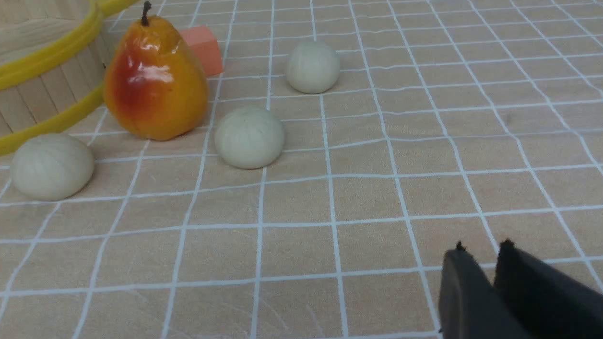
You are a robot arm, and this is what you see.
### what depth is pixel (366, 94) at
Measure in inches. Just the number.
15.7

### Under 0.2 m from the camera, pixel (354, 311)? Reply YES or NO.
NO

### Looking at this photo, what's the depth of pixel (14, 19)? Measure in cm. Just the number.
47.8

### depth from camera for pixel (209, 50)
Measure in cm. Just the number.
42.0

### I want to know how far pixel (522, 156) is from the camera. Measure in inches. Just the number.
12.9

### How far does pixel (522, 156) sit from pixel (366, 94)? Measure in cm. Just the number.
14.1

